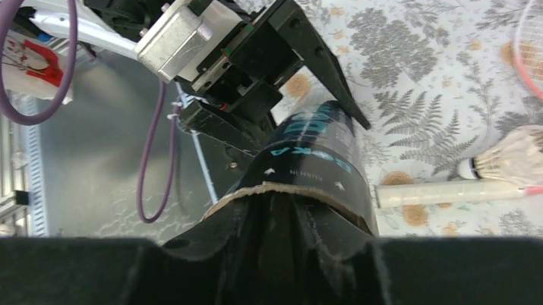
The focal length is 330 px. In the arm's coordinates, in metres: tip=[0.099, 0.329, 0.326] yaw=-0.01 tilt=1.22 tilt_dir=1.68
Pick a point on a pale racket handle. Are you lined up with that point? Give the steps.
Pale racket handle: at (466, 190)
Where the gripper would land if it went straight down: (274, 179)
Error right in the picture: about 0.134 m
Error up in the picture: about 0.036 m (as if seen from straight overhead; perspective puts the point's pixel below the landing spot)
Picture right, in the arm's axes = (cos(yaw), sin(yaw)) = (cos(-0.01), sin(-0.01)) = (1.000, -0.010)
Picture up, in the arm's axes = (-sin(yaw), cos(yaw)) = (0.010, 1.000)
Move = error right * picture right + error up * picture up = 0.134 * (1.000, -0.010) + 0.036 * (0.010, 1.000) = (0.134, 0.035) m
New position = tip + move = (0.099, 0.329) + (0.134, 0.035) = (0.233, 0.364) m
Length of the move = sqrt(0.134^2 + 0.035^2) = 0.138 m
Lined up (within 0.02 m)? 0.138 >= 0.02, so no
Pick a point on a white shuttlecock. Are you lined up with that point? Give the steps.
White shuttlecock: at (527, 160)
Where the gripper would land if it went straight down: (274, 179)
Error right in the picture: about 0.189 m
Error up in the picture: about 0.058 m
Picture right, in the arm's axes = (cos(yaw), sin(yaw)) = (cos(-0.01), sin(-0.01)) = (1.000, -0.010)
Picture up, in the arm's axes = (-sin(yaw), cos(yaw)) = (0.010, 1.000)
Move = error right * picture right + error up * picture up = 0.189 * (1.000, -0.010) + 0.058 * (0.010, 1.000) = (0.190, 0.056) m
New position = tip + move = (0.099, 0.329) + (0.190, 0.056) = (0.289, 0.385) m
Length of the move = sqrt(0.190^2 + 0.056^2) = 0.198 m
Lined up (within 0.02 m)? 0.198 >= 0.02, so no
